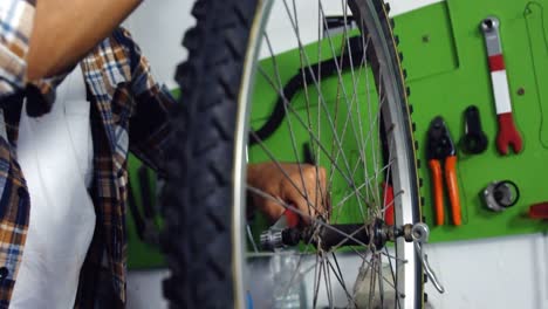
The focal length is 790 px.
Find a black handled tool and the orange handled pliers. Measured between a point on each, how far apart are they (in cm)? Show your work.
Black handled tool: at (473, 132), depth: about 133.5 cm
Orange handled pliers: at (435, 163), depth: about 135.4 cm
Difference in the image plane: about 8.1 cm
Depth difference = 135.4 - 133.5 = 1.9 cm
Total distance = sqrt(difference in the image plane^2 + depth difference^2) = sqrt(8.1^2 + 1.9^2) = 8.3 cm
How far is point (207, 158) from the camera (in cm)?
76.8
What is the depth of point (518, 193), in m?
1.300
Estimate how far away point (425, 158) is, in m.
1.381
